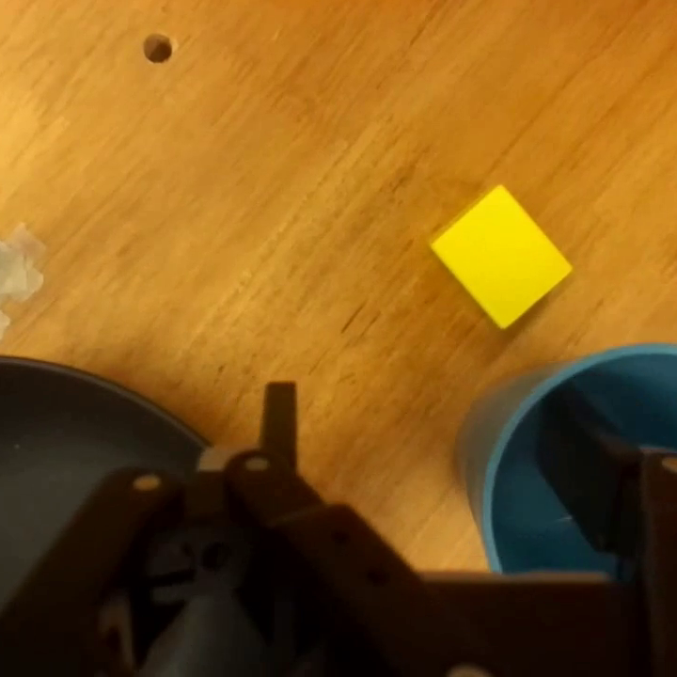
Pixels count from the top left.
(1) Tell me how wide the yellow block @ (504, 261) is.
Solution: about 3 centimeters
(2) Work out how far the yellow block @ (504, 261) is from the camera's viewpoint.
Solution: about 21 centimeters
